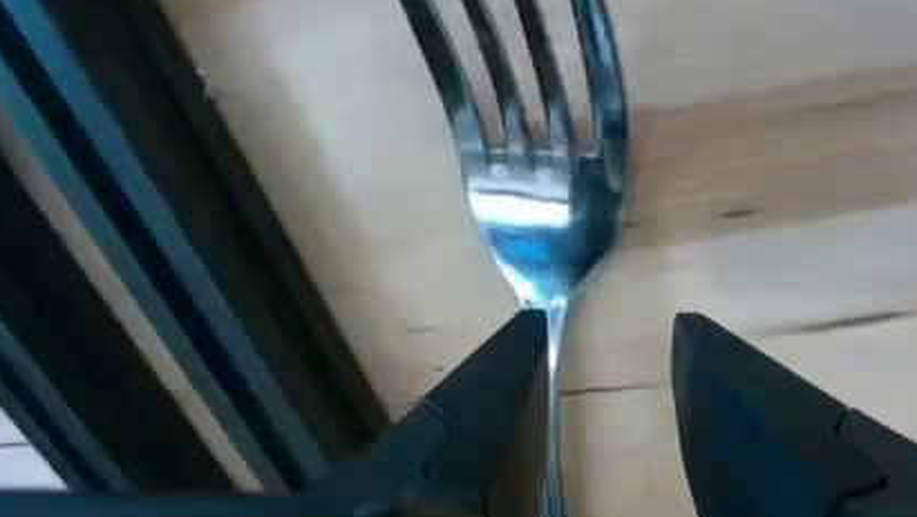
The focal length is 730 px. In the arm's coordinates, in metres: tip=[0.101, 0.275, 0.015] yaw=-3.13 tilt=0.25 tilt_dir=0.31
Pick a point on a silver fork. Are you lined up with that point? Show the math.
Silver fork: at (542, 175)
Where the gripper would land: (644, 277)
Offset right in the image ~ -0.018 m
Offset up in the image ~ 0.020 m
Image right, in the arm's axes = (cos(yaw), sin(yaw)) = (cos(-3.13), sin(-3.13)) = (-1.000, -0.012)
Image up, in the arm's axes = (-sin(yaw), cos(yaw)) = (0.012, -1.000)
Move = offset right * image right + offset up * image up = -0.018 * (-1.000, -0.012) + 0.020 * (0.012, -1.000) = (0.018, -0.020) m
Goal = tip + move = (0.101, 0.275) + (0.018, -0.020) = (0.119, 0.255) m
Length of the move = sqrt(0.018**2 + (-0.020)**2) = 0.027 m
Lined up (within 0.02 m)? 0.027 >= 0.02, so no
